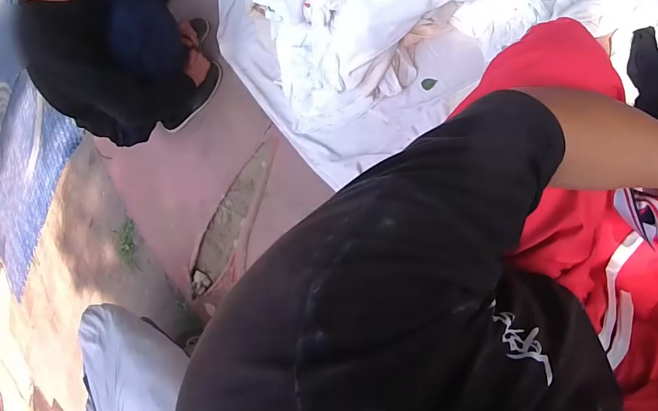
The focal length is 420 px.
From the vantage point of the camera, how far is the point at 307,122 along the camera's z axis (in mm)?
1045

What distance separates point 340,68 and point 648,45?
0.70 meters

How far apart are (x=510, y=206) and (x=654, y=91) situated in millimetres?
719

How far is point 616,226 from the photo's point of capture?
0.57m

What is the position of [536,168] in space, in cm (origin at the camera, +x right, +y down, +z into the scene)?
(15.4, -2.4, 28.1)

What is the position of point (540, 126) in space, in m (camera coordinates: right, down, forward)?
(0.161, -0.057, 0.284)

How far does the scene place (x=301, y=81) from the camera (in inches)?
39.01

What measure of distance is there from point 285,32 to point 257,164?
0.37 m

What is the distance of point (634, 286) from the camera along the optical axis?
54.2 cm

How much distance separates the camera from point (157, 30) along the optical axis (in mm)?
1021

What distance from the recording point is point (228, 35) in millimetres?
1166

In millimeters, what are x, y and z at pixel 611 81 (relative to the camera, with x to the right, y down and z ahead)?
(296, -122, 350)

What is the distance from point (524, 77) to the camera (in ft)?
1.25

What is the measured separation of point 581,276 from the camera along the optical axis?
447 millimetres

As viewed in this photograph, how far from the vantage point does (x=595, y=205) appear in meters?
0.40

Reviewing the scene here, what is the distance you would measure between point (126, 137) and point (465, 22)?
0.96m
